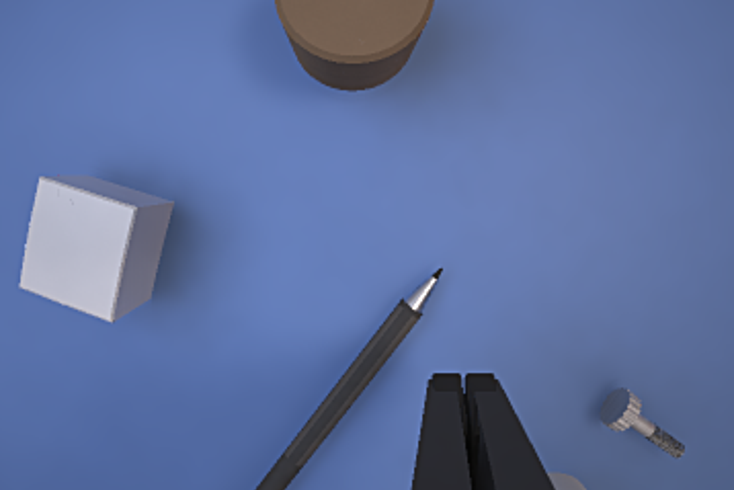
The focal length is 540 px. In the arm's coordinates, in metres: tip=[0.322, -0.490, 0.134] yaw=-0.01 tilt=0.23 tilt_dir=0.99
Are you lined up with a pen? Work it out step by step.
Pen: pixel (320, 423)
Going straight down, the gripper lands at: (433, 348)
Gap right in the image ≈ -0.036 m
Gap up in the image ≈ -0.020 m
Image right, in the arm's axes = (cos(yaw), sin(yaw)) = (cos(-0.01), sin(-0.01)) = (1.000, -0.010)
Image up, in the arm's axes = (-sin(yaw), cos(yaw)) = (0.010, 1.000)
Move = gap right × image right + gap up × image up = -0.036 × (1.000, -0.010) + (-0.020) × (0.010, 1.000) = (-0.036, -0.020) m
New position = tip + move = (0.322, -0.490) + (-0.036, -0.020) = (0.286, -0.510) m
Length of the move = √((-0.036)² + (-0.020)²) = 0.041 m
Lined up (within 0.02 m)? 0.041 ≥ 0.02, so no
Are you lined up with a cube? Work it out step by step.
Cube: pixel (95, 245)
Going straight down, the gripper lands at: (433, 348)
Gap right in the image ≈ -0.092 m
Gap up in the image ≈ 0.038 m
Image right, in the arm's axes = (cos(yaw), sin(yaw)) = (cos(-0.01), sin(-0.01)) = (1.000, -0.010)
Image up, in the arm's axes = (-sin(yaw), cos(yaw)) = (0.010, 1.000)
Move = gap right × image right + gap up × image up = -0.092 × (1.000, -0.010) + 0.038 × (0.010, 1.000) = (-0.092, 0.039) m
New position = tip + move = (0.322, -0.490) + (-0.092, 0.039) = (0.230, -0.451) m
Length of the move = √((-0.092)² + 0.039²) = 0.100 m
Lined up (within 0.02 m)? 0.100 ≥ 0.02, so no
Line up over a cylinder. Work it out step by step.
Cylinder: pixel (353, 3)
Going straight down, the gripper lands at: (433, 348)
Gap right in the image ≈ -0.026 m
Gap up in the image ≈ 0.093 m
Image right, in the arm's axes = (cos(yaw), sin(yaw)) = (cos(-0.01), sin(-0.01)) = (1.000, -0.010)
Image up, in the arm's axes = (-sin(yaw), cos(yaw)) = (0.010, 1.000)
Move = gap right × image right + gap up × image up = -0.026 × (1.000, -0.010) + 0.093 × (0.010, 1.000) = (-0.025, 0.093) m
New position = tip + move = (0.322, -0.490) + (-0.025, 0.093) = (0.297, -0.397) m
Length of the move = √((-0.025)² + 0.093²) = 0.096 m
Lined up before moving (within 0.02 m)? 0.096 ≥ 0.02, so no
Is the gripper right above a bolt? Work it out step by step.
Bolt: pixel (626, 415)
Going straight down, the gripper lands at: (433, 348)
Gap right in the image ≈ 0.063 m
Gap up in the image ≈ -0.021 m
Image right, in the arm's axes = (cos(yaw), sin(yaw)) = (cos(-0.01), sin(-0.01)) = (1.000, -0.010)
Image up, in the arm's axes = (-sin(yaw), cos(yaw)) = (0.010, 1.000)
Move = gap right × image right + gap up × image up = 0.063 × (1.000, -0.010) + (-0.021) × (0.010, 1.000) = (0.063, -0.022) m
New position = tip + move = (0.322, -0.490) + (0.063, -0.022) = (0.385, -0.512) m
Length of the move = √(0.063² + (-0.022)²) = 0.067 m
Lined up (within 0.02 m)? 0.067 ≥ 0.02, so no
